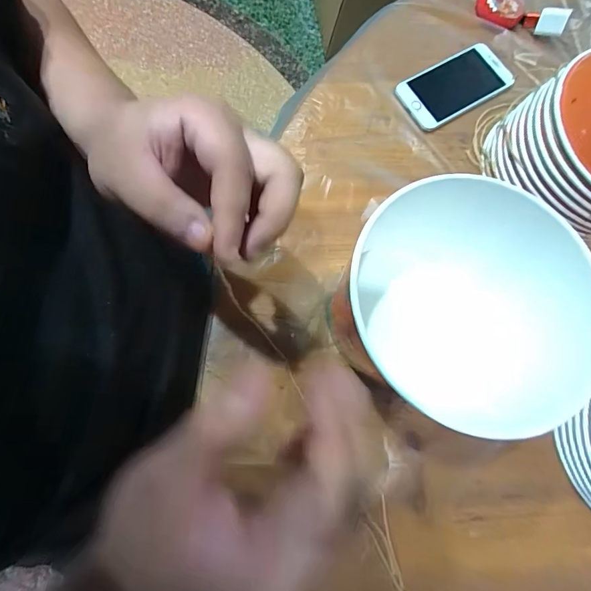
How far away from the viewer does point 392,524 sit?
0.35 m

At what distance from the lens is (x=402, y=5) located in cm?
43.9

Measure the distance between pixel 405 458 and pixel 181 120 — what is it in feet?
1.06

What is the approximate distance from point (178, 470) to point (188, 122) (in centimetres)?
16.6

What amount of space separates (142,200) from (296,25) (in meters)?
1.47

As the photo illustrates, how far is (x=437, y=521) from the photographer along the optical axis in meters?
0.36

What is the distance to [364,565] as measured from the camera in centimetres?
34.0

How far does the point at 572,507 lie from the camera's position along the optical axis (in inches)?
14.94

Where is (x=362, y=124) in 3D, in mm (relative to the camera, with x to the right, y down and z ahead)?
(71, -190, 405)

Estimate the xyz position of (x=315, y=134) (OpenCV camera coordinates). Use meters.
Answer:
(0.020, -0.177, 0.394)

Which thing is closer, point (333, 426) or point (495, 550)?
point (333, 426)

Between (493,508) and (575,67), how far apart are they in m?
0.38

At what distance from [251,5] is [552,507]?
63.12 inches

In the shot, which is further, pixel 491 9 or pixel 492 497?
pixel 491 9

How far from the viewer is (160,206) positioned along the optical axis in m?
0.17

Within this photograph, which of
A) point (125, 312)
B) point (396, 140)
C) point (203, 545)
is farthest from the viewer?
point (396, 140)

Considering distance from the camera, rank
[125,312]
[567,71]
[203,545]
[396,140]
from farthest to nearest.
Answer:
[396,140]
[567,71]
[125,312]
[203,545]

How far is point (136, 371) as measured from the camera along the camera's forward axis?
0.27m

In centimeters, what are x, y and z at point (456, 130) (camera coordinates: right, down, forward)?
(17.6, -18.7, 42.1)

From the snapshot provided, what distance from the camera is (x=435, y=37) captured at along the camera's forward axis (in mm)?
433

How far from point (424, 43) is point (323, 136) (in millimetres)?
180

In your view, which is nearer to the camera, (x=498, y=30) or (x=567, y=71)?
(x=567, y=71)

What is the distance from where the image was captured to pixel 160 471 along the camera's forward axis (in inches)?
6.90
